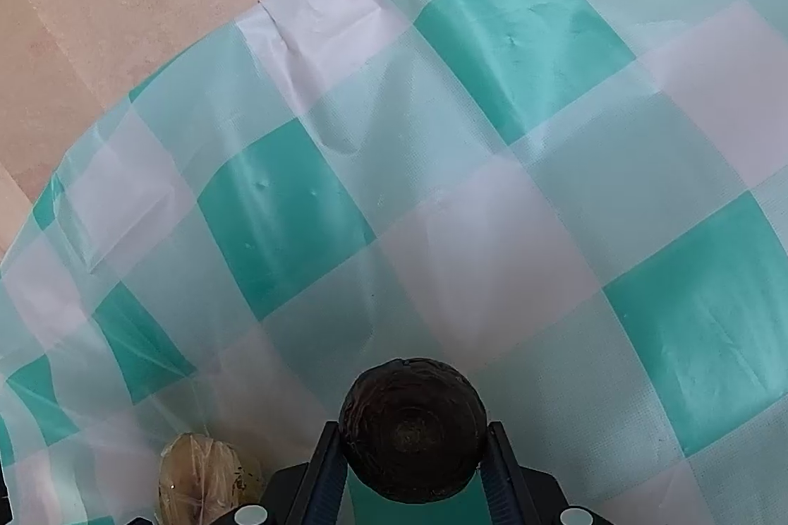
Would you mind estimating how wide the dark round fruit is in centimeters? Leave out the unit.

3.8

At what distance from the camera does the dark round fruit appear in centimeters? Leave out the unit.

10.8

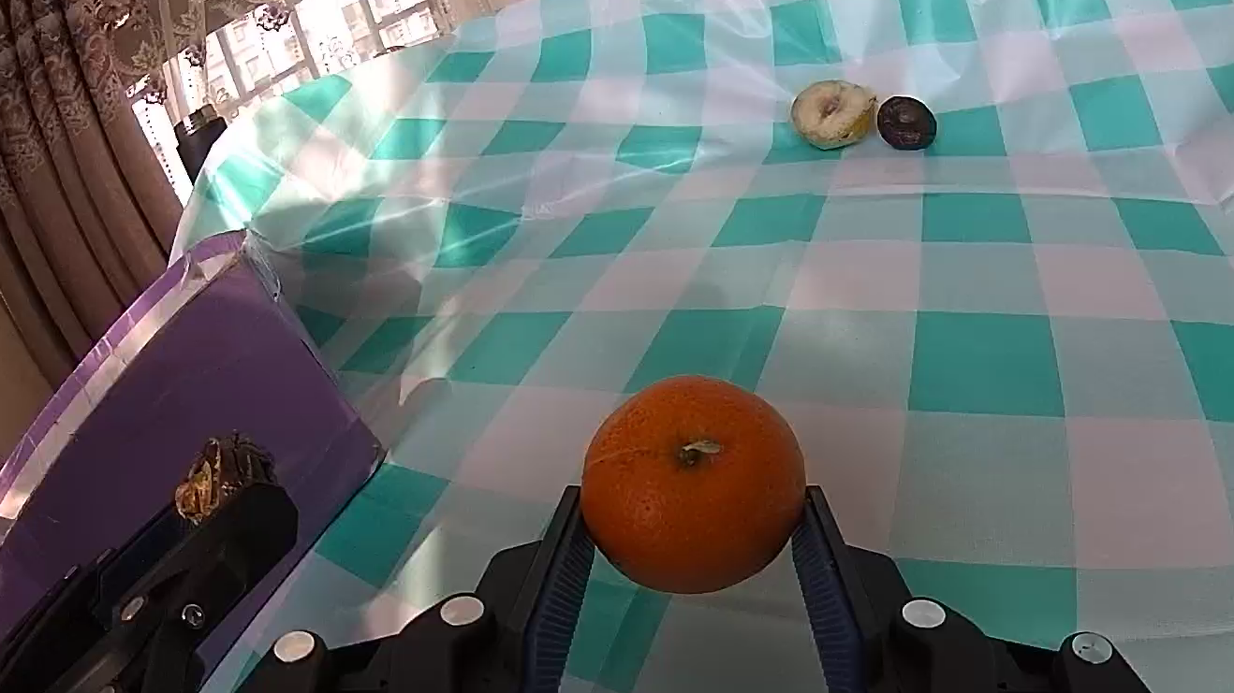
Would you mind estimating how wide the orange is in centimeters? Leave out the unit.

4.2

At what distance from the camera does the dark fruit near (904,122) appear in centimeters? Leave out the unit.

34.5

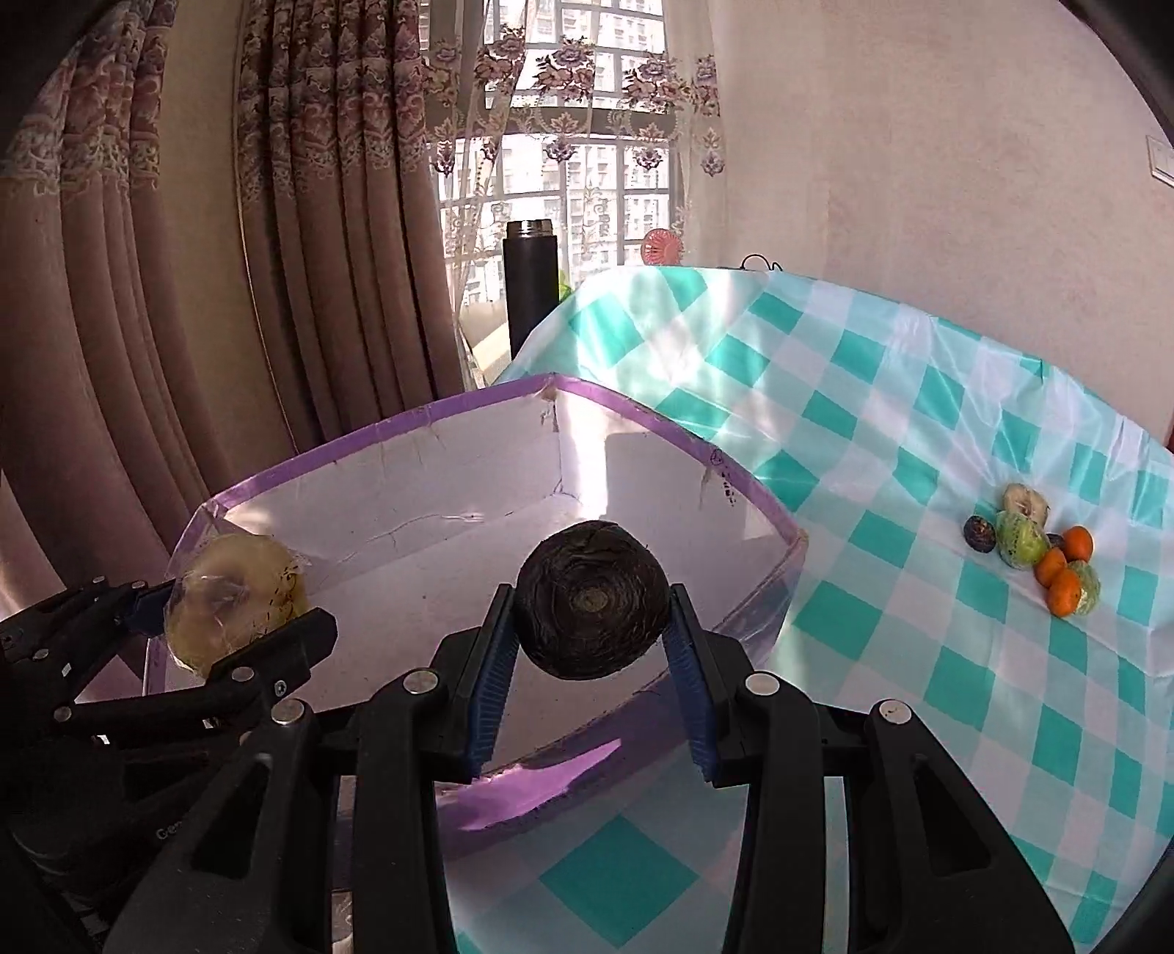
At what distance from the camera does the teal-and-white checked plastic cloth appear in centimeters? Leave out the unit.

41.9

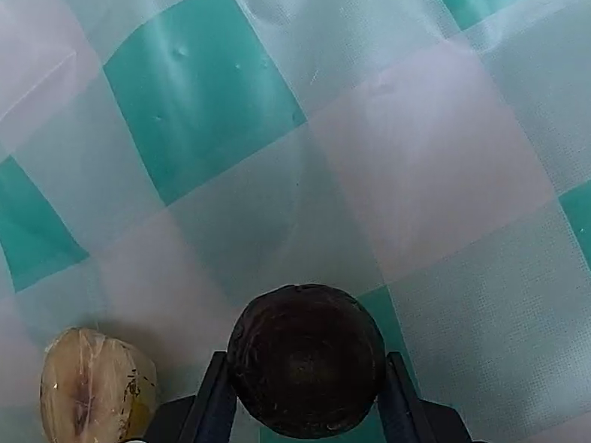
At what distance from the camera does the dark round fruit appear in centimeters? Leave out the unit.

11.0

